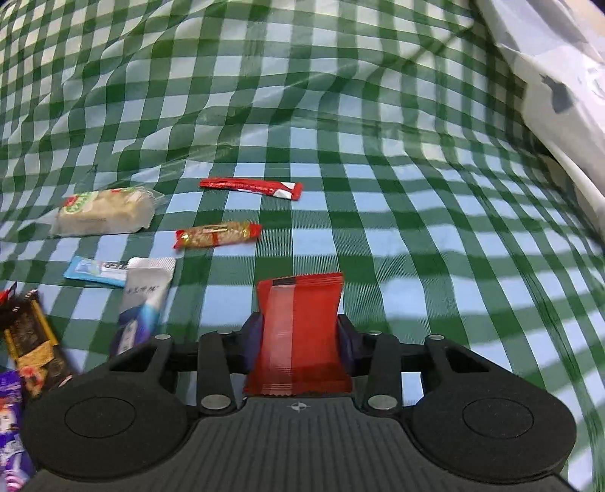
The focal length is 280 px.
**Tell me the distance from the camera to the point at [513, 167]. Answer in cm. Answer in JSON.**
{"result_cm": 35.3}

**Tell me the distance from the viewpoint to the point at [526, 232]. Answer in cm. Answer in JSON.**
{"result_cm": 24.3}

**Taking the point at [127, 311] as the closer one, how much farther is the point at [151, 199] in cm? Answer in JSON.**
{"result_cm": 6.8}

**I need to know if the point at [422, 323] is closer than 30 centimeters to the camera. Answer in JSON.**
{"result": true}

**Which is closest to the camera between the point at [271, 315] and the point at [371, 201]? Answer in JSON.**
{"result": "point at [271, 315]"}

